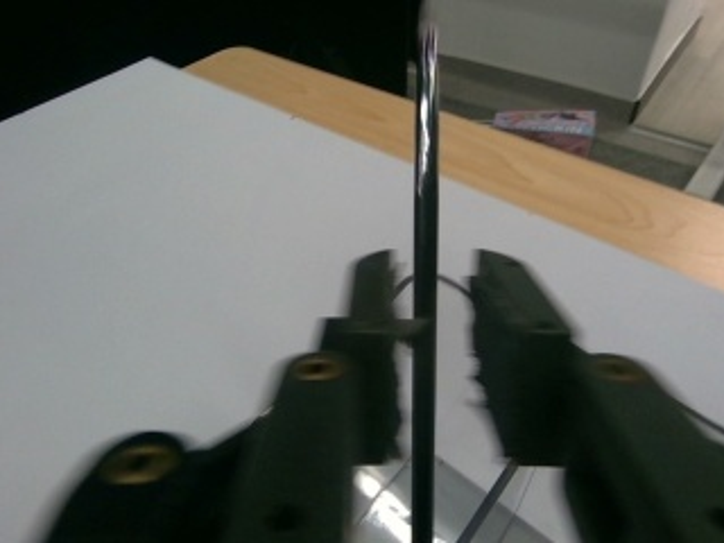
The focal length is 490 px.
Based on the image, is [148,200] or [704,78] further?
[704,78]

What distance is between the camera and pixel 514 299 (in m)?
0.088

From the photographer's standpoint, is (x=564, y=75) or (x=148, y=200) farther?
(x=564, y=75)

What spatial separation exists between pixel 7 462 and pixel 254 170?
20.9cm

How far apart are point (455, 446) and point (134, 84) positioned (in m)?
0.408

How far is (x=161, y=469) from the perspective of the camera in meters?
0.064

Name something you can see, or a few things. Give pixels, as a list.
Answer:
- thin rod [426, 227]

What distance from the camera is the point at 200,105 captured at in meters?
0.404

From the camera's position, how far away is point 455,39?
65.75 inches

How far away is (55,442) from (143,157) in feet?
0.700

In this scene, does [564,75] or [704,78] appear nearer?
[564,75]

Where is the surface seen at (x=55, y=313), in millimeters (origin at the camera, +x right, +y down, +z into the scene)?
(-159, 22, 264)

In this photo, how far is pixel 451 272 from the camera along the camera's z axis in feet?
0.857

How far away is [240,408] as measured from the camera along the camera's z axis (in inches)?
8.52

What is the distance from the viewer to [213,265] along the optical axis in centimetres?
27.8

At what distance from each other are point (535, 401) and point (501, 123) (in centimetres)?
143.5

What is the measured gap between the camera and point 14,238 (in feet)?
1.010

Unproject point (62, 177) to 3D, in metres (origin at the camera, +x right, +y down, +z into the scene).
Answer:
(-0.206, -0.065, 0.349)
